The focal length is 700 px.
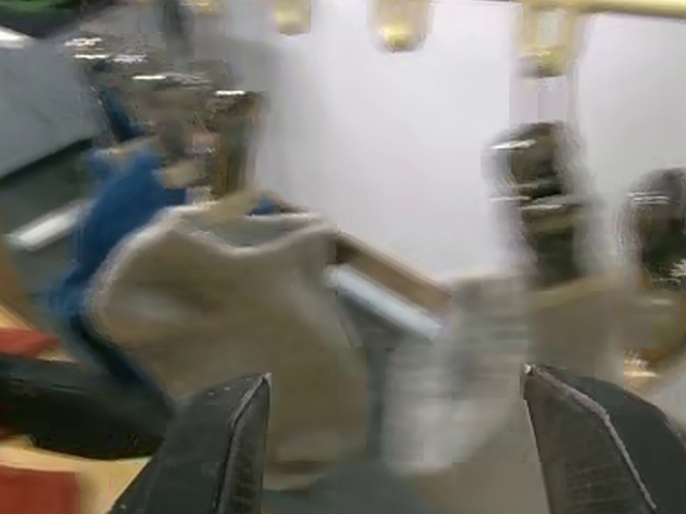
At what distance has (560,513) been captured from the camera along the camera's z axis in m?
0.09

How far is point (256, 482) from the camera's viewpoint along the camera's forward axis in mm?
81

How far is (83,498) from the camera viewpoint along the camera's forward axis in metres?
0.36

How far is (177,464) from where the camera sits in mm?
72

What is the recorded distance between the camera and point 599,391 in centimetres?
8.2

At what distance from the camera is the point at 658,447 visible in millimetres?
71

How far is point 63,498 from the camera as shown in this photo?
0.36m

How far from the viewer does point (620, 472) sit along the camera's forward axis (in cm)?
7.0
